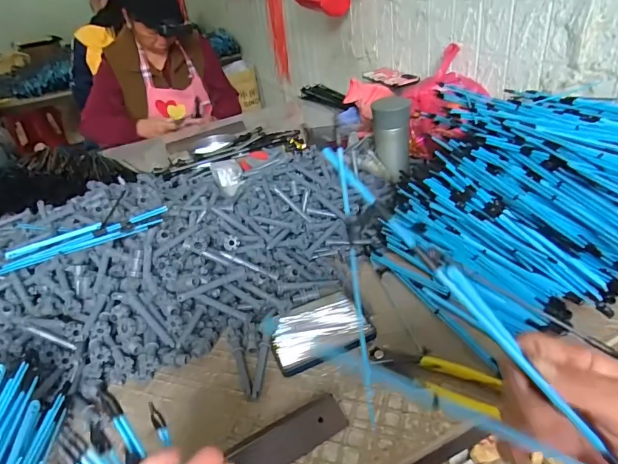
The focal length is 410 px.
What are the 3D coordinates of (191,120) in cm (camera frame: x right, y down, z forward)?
(-40.6, -38.5, 142.9)

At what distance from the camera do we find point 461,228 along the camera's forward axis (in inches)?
22.71

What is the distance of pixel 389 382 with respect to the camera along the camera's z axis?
0.46 m

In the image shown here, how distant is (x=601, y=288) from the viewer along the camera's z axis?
0.46 metres

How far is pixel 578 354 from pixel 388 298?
1.027 feet

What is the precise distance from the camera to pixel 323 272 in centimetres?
61.2

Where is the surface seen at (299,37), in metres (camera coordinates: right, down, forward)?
(-0.036, -0.738, 1.572)

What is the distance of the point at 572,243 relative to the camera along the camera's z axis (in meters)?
0.47

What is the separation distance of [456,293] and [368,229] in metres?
0.19

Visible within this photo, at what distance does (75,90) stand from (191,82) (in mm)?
683

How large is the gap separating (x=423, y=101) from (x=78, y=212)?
0.69 meters

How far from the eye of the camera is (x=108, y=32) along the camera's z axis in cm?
168.0

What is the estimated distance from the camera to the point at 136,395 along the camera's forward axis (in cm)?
49.7

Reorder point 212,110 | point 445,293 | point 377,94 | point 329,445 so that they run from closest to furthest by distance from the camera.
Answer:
point 329,445
point 445,293
point 377,94
point 212,110

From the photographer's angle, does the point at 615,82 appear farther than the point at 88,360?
Yes

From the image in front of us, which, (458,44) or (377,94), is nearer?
(458,44)

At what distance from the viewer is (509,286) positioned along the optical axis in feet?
1.65

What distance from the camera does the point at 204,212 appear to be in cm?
67.5

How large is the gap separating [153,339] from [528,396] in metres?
0.44

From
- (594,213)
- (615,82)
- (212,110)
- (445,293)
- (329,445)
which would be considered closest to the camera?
(329,445)

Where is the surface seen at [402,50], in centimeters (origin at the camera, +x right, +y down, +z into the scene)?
(23.9, -46.3, 105.3)

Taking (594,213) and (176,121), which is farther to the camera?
(176,121)

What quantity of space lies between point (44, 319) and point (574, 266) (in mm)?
654
